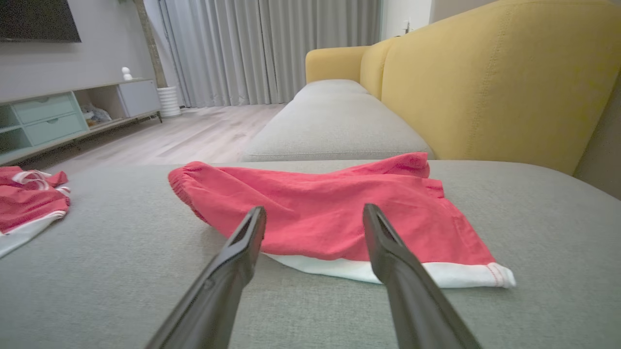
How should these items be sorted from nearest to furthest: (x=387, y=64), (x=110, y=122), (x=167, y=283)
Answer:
(x=167, y=283), (x=387, y=64), (x=110, y=122)

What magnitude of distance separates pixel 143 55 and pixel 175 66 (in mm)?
629

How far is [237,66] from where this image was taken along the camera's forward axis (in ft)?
11.429

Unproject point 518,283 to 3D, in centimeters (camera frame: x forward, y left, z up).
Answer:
(20.3, -18.1, -7.9)

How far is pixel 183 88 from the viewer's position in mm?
3663

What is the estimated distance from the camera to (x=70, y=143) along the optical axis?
2.154 m

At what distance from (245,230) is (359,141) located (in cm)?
61.4

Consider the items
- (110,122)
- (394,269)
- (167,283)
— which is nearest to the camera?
(394,269)

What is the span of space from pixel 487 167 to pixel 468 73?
0.261 m

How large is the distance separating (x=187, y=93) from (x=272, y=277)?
4.278 meters

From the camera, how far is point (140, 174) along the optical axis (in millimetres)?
463

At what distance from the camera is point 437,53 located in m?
0.698

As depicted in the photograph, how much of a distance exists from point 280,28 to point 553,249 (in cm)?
384.8

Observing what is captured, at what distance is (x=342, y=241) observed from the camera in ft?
0.745

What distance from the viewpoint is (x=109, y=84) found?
6.964ft

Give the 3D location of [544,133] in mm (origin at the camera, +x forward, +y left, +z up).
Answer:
(513, -521, 135)

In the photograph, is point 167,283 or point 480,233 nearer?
point 167,283

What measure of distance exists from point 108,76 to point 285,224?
334.2cm

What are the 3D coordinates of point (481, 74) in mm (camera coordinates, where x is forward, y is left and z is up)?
(509, -371, 262)

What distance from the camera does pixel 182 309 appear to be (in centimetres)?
6.3

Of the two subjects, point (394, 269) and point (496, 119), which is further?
point (496, 119)

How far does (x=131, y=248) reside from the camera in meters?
0.264

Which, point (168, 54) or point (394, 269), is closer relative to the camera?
point (394, 269)
